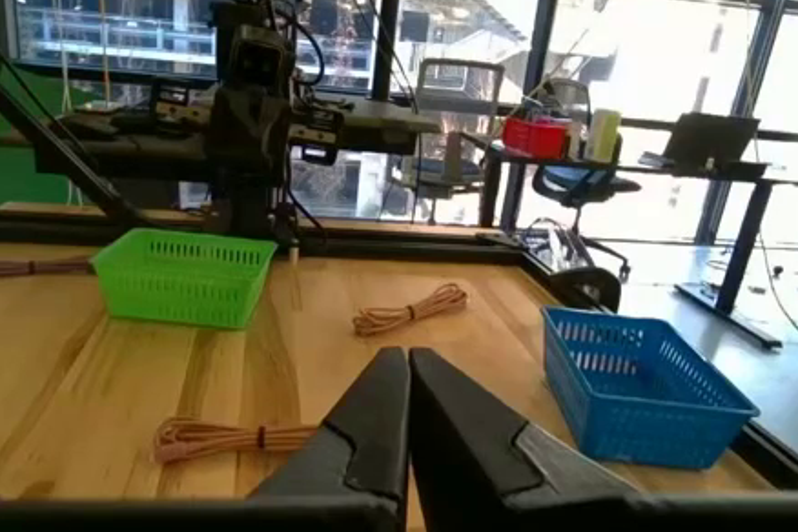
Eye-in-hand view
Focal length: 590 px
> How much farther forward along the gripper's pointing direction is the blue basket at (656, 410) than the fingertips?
23 cm
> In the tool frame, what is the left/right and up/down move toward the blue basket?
right by 18 cm and down by 16 cm
